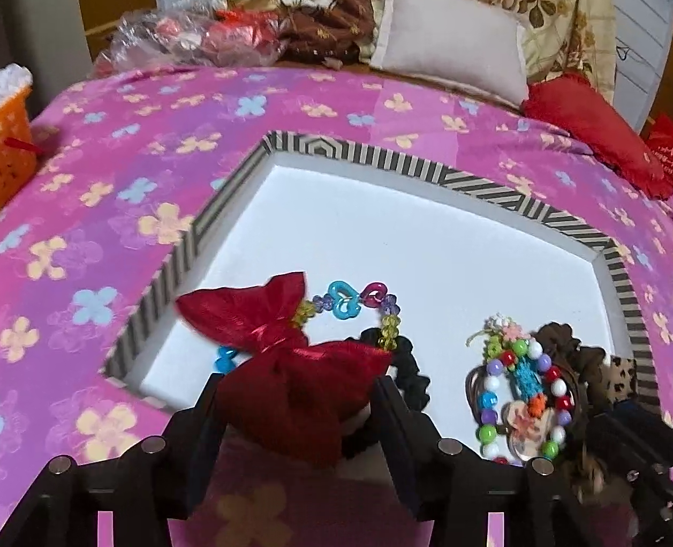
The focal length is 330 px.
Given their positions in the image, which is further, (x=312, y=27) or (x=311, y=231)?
(x=312, y=27)

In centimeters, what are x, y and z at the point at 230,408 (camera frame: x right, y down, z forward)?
(-3.3, 4.2, 9.3)

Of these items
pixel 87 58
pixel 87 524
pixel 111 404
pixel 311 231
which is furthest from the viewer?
pixel 87 58

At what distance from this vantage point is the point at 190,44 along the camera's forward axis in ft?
1.930

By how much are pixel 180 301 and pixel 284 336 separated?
58 mm

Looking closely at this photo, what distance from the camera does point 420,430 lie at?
81 mm

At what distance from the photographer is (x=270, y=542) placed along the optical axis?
11.0 cm

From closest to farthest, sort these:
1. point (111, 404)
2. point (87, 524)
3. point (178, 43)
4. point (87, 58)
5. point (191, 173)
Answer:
1. point (87, 524)
2. point (111, 404)
3. point (191, 173)
4. point (178, 43)
5. point (87, 58)

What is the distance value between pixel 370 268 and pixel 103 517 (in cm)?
21.8

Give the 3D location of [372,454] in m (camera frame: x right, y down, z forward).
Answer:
(0.019, 0.086, 0.142)

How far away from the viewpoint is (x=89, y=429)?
0.417ft

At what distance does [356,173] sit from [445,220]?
0.083 m

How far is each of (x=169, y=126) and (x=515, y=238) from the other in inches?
15.56

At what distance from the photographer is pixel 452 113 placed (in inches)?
16.34

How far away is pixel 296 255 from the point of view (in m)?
0.216

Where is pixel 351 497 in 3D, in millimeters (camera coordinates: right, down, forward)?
(10, 103, 128)

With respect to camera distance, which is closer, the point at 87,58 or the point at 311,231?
the point at 311,231

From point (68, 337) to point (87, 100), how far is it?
48.9cm

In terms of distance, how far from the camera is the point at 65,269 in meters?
0.190

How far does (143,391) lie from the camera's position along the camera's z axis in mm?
145

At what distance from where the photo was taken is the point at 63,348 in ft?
0.505

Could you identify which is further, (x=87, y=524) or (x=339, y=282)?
(x=339, y=282)

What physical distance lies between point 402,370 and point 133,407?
0.145 metres
